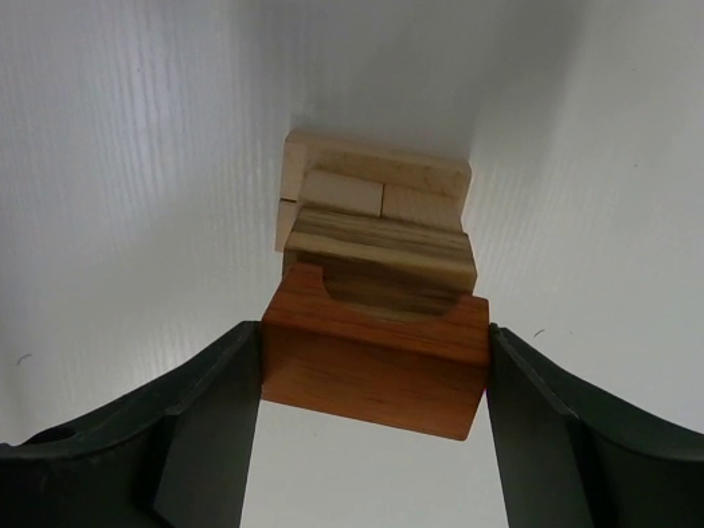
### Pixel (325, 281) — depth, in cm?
Roughly 16.4 cm.

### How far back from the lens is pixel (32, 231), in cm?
Roughly 25.3 cm.

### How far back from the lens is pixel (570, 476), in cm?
Roughly 7.9 cm.

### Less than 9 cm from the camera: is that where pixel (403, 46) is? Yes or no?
No.

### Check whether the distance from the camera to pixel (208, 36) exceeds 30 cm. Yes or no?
No.

